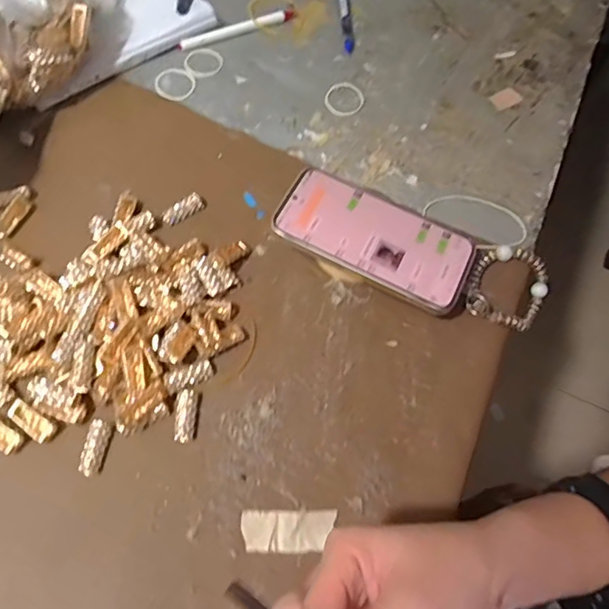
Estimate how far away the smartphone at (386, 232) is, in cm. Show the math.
Opposite edges: (283, 199), (465, 280)
Actual size across the view: about 16.0 cm
Size in the image = sqrt((465 - 283)^2 + (280 - 199)^2) = 199 px
Focal length: about 530 px
Distance = focal length * actual size / size in the image = 530 * 16.0 / 199 = 42.6 cm
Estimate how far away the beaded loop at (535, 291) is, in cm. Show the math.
Opposite edges: (523, 249), (498, 325)
Actual size across the view: about 6.8 cm
Size in the image = sqrt((523 - 498)^2 + (325 - 249)^2) = 80 px
Distance = focal length * actual size / size in the image = 530 * 6.8 / 80 = 45.0 cm
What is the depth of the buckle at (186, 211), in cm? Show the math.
Opposite edges: (162, 221), (203, 198)
Actual size across the view: about 4.2 cm
Size in the image = sqrt((203 - 162)^2 + (221 - 198)^2) = 47 px
Distance = focal length * actual size / size in the image = 530 * 4.2 / 47 = 47.4 cm
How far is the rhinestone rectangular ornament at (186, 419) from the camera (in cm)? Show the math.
Opposite edges: (188, 388), (182, 444)
Actual size across the view: about 4.1 cm
Size in the image = sqrt((188 - 182)^2 + (444 - 388)^2) = 56 px
Distance = focal length * actual size / size in the image = 530 * 4.1 / 56 = 38.8 cm
